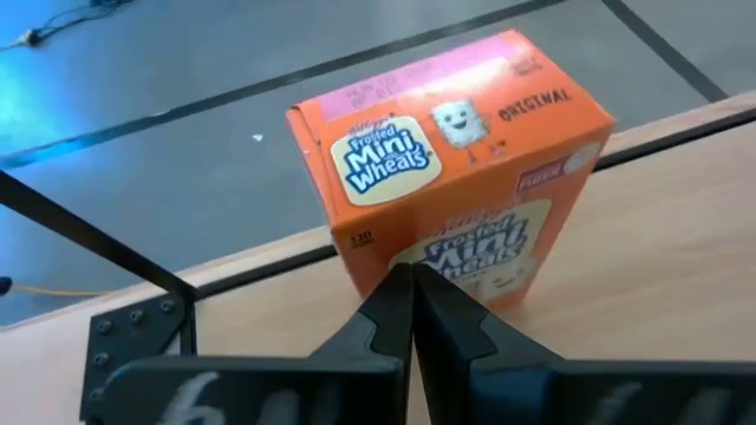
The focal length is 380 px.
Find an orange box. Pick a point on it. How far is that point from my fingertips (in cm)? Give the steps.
Where the fingertips would meet: pixel (416, 282), depth ≈ 11.0 cm
Orange box: pixel (450, 146), depth ≈ 8.4 cm
Forward = object depth - fingertip depth = 8.4 - 11.0 = -2.6 cm
Right of the fingertips ≈ 0.5 cm
Down from the fingertips ≈ -3.4 cm
Distance = √(forward² + right² + down²) = √((-2.6)² + 0.5² + (-3.4)²) = 4.3 cm
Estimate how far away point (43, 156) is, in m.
1.599
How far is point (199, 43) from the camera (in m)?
1.837
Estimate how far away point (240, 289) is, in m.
0.205
